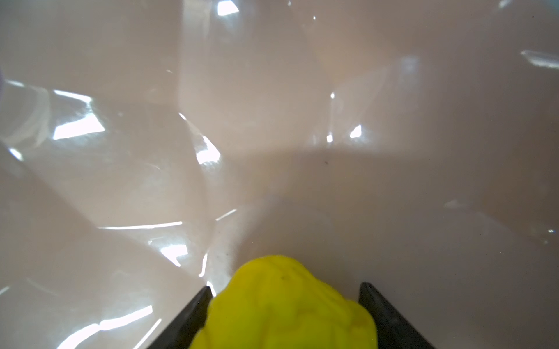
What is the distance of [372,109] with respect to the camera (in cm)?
7.9

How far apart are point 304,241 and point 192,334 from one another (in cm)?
5.6

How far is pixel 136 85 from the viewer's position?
3.06 inches

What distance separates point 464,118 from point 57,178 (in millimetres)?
164

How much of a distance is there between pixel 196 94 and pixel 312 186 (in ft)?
0.200

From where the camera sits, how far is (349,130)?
0.081 meters

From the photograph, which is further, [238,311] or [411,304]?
[411,304]

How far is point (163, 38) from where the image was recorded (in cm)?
7.4

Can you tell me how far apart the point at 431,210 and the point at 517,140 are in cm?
3.8

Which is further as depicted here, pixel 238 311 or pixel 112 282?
pixel 112 282

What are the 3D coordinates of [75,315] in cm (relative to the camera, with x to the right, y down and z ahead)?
(-9.7, 5.8, 9.1)

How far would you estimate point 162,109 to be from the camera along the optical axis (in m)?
0.081

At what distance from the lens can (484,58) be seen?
7.1 cm

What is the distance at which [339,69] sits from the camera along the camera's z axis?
2.94 inches

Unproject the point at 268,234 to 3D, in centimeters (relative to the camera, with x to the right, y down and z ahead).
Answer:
(-0.7, 2.4, 9.7)

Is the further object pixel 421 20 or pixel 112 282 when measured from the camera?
pixel 112 282

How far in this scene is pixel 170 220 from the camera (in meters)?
0.094

